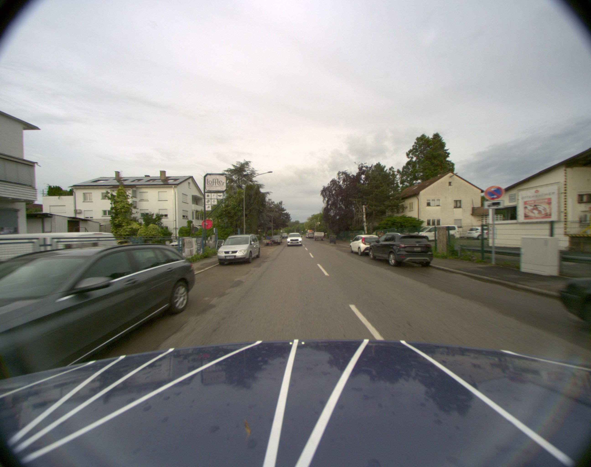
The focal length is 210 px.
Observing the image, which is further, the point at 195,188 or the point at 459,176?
the point at 195,188

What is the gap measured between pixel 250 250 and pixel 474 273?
1025 centimetres

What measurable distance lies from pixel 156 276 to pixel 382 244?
10023 millimetres

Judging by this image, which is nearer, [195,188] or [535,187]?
[535,187]

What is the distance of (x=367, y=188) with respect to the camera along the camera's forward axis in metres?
32.7

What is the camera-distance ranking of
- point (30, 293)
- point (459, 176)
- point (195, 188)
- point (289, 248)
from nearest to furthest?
1. point (30, 293)
2. point (289, 248)
3. point (459, 176)
4. point (195, 188)

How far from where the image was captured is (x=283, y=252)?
1831 centimetres

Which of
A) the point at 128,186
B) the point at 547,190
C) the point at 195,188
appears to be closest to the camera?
the point at 547,190

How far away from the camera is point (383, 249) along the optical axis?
10676mm

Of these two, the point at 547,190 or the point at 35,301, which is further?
the point at 547,190

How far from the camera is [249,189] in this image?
28390 mm

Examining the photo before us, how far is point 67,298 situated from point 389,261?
10.4 metres

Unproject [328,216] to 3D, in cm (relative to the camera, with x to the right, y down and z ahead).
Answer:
(593, -372, 3901)

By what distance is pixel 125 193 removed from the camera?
28.7 metres

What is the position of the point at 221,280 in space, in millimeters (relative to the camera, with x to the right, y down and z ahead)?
(-2898, 1705, 7945)

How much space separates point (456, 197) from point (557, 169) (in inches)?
722

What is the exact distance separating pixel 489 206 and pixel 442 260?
3.75 meters

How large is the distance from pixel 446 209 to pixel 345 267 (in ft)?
88.9

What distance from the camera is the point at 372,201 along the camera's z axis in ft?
111

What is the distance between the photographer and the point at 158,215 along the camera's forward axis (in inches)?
1200

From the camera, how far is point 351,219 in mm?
37453

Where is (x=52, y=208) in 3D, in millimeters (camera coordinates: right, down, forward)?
(-38342, -4323, 32588)

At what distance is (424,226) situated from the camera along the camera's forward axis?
29197 mm
